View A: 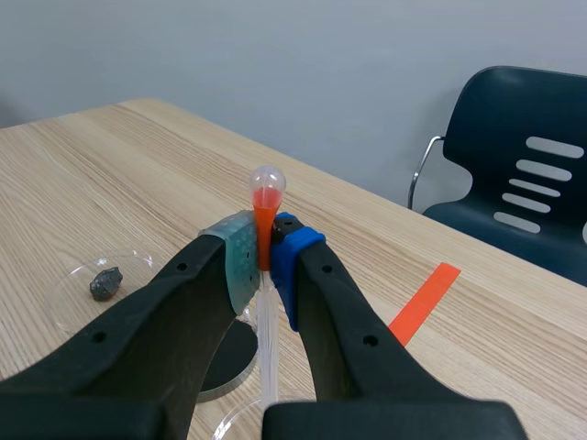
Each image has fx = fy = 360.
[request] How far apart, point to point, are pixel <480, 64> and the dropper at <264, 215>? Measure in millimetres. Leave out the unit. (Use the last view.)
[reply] 845
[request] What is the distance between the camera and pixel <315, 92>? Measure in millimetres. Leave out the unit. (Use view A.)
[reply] 912
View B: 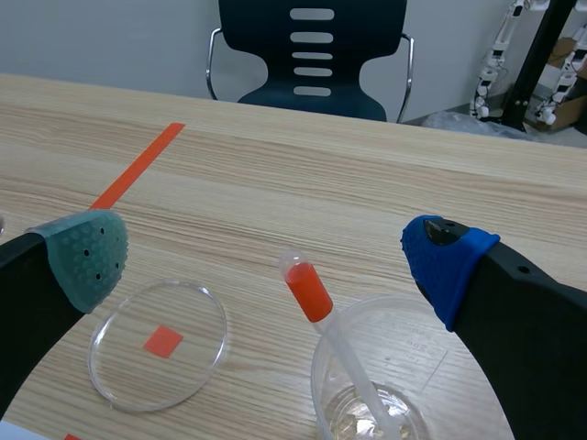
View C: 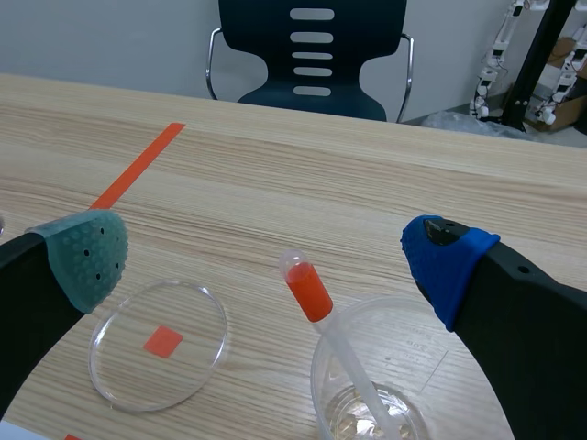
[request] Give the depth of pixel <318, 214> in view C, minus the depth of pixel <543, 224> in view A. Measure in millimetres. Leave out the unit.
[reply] -527
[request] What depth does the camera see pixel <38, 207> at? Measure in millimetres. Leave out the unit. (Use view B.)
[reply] 343
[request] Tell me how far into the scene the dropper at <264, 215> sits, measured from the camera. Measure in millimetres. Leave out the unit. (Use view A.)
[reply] 116
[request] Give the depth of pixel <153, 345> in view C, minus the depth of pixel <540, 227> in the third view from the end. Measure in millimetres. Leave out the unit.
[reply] -608
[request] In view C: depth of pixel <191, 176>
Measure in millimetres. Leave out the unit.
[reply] 367
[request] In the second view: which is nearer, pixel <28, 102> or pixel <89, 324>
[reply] pixel <89, 324>
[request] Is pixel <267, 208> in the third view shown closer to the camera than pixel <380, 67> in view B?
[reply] yes
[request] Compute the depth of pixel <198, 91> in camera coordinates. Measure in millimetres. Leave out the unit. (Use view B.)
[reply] 1045
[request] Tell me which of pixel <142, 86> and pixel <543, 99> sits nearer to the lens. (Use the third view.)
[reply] pixel <142, 86>
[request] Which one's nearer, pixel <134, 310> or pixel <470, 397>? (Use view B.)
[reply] pixel <470, 397>
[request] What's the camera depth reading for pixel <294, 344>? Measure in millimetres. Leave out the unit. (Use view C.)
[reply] 247
